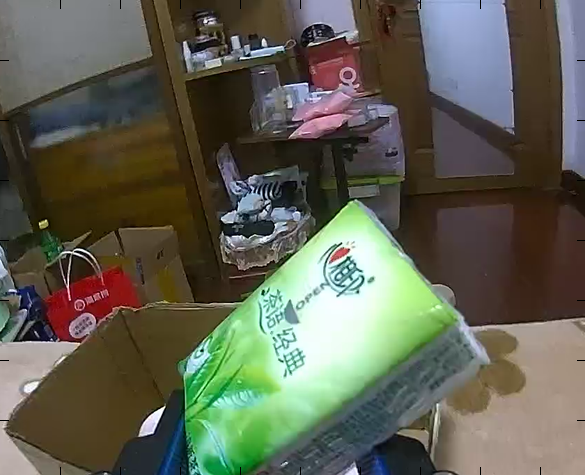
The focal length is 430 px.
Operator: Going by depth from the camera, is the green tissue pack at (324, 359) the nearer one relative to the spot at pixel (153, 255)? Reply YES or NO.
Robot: YES
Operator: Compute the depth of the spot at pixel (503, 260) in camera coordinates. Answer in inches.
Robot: 53.1 inches
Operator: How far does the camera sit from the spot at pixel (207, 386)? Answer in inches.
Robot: 4.0 inches
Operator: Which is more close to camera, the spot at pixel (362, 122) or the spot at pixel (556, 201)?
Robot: the spot at pixel (362, 122)
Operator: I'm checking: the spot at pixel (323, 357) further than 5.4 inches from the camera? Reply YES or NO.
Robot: NO
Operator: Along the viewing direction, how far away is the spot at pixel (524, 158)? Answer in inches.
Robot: 70.0 inches
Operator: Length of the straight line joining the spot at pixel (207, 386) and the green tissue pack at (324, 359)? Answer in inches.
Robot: 1.4 inches
